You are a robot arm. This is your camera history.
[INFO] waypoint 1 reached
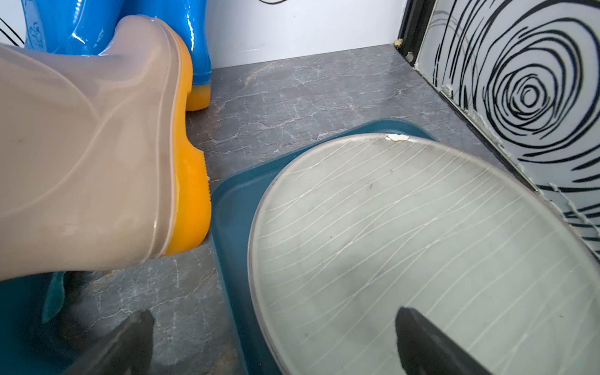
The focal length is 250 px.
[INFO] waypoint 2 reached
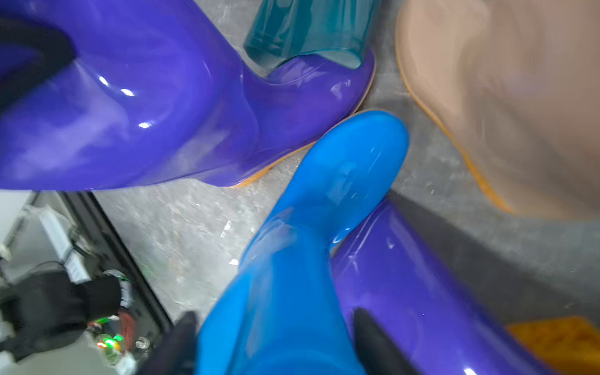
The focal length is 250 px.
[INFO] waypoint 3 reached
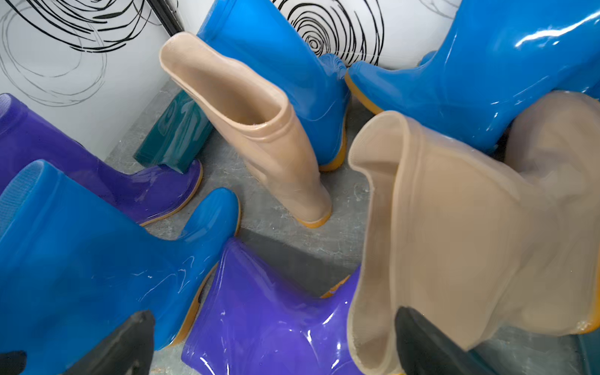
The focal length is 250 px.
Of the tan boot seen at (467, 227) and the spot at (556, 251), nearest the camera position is the tan boot seen at (467, 227).
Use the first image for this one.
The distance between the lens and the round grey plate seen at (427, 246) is 183 millimetres.
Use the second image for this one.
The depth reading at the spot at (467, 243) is 273 millimetres.
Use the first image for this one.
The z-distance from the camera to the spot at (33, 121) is 127 millimetres.
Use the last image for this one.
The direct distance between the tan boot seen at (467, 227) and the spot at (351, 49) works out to 456 millimetres.
